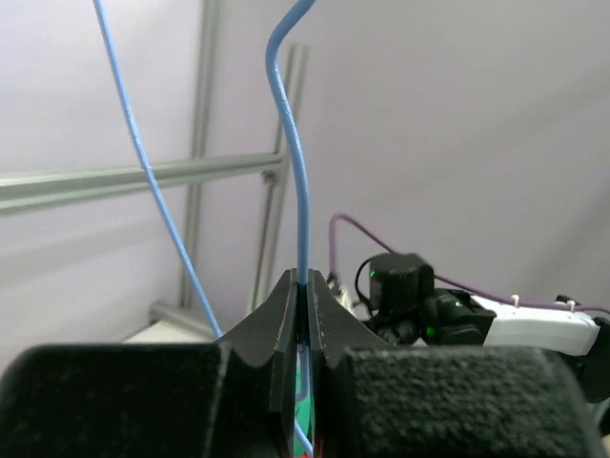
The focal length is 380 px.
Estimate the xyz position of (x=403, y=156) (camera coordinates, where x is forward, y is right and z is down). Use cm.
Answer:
(75.8, 19.6, -16.0)

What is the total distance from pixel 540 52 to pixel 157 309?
1.035 meters

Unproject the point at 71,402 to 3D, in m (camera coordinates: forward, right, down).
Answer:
(0.031, -0.020, 0.014)

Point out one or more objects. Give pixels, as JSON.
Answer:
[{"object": "wire", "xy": [303, 191]}]

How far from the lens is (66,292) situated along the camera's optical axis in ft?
2.530

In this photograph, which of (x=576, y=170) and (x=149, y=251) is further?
(x=149, y=251)

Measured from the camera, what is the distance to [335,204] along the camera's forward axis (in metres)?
0.846

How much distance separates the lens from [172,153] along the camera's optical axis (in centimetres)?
91.4

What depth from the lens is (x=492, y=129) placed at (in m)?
0.681

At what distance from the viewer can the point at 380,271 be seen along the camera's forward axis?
40.3 cm

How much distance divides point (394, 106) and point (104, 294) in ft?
2.513

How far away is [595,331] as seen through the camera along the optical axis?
1.558ft

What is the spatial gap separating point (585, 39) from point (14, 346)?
1.137 m

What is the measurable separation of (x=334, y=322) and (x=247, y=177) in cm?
91.5

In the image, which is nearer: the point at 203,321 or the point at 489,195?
the point at 489,195

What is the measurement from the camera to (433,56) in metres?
0.693

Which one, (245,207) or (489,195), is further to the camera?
(245,207)

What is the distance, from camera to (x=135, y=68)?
0.755 m
